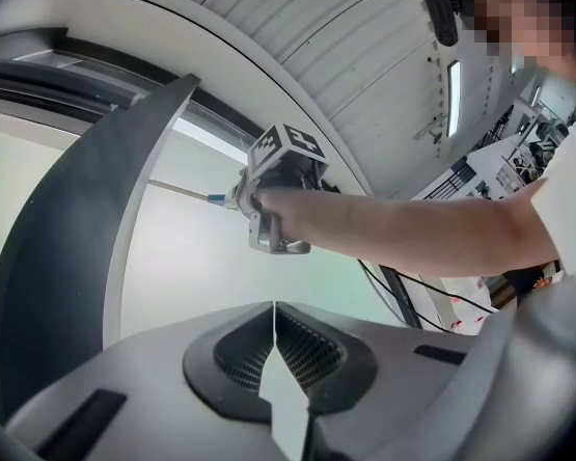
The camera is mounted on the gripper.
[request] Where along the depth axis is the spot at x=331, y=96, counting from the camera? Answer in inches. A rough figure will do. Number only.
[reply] 46
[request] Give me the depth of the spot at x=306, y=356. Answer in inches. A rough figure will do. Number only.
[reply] 3
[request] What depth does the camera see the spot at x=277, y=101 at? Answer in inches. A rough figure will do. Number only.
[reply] 34
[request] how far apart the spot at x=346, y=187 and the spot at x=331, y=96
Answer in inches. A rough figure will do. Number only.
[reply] 42
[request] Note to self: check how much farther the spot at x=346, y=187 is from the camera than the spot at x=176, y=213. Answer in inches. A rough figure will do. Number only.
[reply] 65
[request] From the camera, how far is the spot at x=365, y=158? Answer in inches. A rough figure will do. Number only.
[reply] 78
